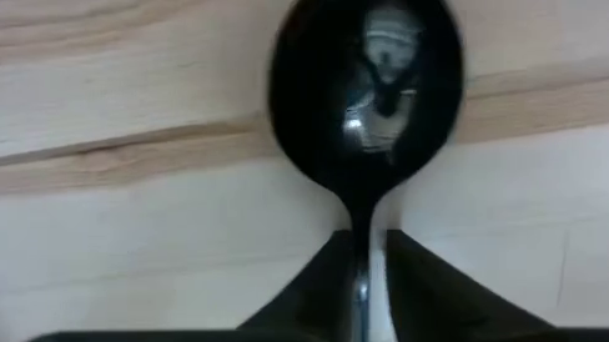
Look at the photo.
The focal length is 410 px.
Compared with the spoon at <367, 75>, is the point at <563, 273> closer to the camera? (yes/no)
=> no
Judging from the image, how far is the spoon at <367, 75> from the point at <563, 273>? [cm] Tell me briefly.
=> approx 8.6 cm
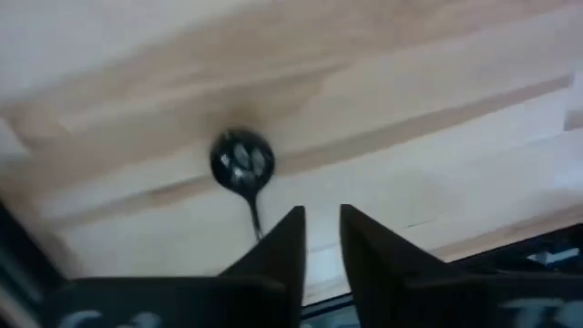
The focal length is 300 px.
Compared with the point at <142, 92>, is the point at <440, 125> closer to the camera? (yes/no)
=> no
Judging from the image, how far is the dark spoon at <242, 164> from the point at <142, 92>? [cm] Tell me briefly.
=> approx 6.9 cm
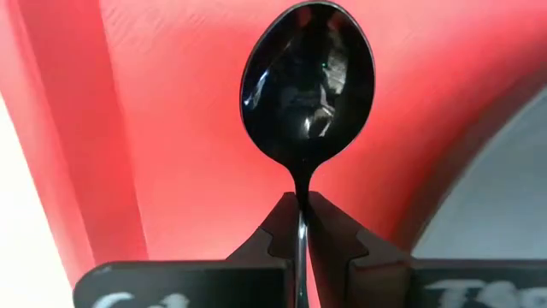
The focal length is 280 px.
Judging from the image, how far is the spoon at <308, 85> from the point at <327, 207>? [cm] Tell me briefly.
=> approx 3.9 cm
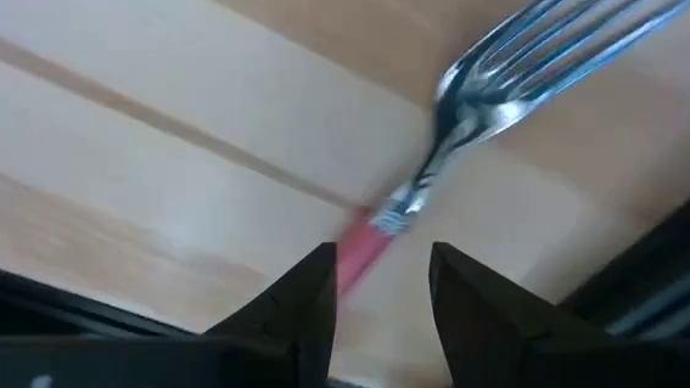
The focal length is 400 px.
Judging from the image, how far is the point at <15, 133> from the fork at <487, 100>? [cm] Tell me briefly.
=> approx 14.0 cm
